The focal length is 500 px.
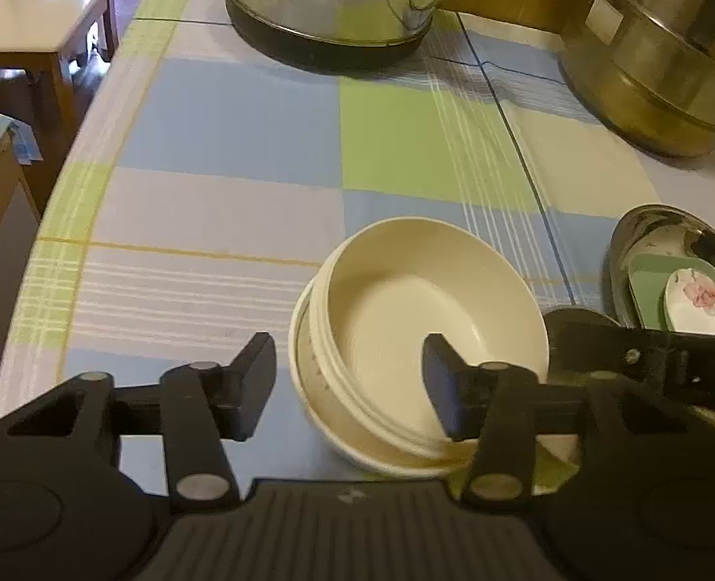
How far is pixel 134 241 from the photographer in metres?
0.304

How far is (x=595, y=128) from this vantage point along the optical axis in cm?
50.0

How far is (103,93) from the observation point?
0.364 meters

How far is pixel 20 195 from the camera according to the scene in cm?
81.9

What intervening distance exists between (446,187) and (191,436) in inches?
13.94

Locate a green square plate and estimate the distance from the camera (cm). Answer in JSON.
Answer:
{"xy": [646, 287], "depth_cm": 37.6}

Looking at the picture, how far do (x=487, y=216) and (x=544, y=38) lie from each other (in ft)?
1.261

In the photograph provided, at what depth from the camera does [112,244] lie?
11.76 inches

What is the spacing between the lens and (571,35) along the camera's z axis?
49.8 centimetres

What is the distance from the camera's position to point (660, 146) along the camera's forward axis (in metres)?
0.478

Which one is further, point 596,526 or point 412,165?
point 412,165

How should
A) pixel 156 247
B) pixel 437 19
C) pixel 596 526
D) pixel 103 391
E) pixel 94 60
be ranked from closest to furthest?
pixel 596 526, pixel 103 391, pixel 156 247, pixel 437 19, pixel 94 60

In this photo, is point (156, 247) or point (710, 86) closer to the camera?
point (156, 247)

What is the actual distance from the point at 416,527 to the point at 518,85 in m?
0.550

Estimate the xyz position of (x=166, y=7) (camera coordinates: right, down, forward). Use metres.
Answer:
(-0.211, -0.303, 0.449)

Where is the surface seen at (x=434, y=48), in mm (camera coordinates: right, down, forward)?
(89, -273, 514)

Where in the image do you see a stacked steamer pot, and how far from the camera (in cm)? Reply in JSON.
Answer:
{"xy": [693, 31], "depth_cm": 36.4}

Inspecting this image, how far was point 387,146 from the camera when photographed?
407 millimetres

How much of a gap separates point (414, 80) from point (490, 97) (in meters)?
0.085

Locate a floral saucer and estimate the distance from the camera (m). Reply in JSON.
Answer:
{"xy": [703, 300], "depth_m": 0.375}

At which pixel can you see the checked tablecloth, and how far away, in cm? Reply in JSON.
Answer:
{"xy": [243, 173], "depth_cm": 35.5}

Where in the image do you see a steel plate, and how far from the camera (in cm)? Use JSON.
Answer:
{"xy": [687, 233], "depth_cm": 39.2}
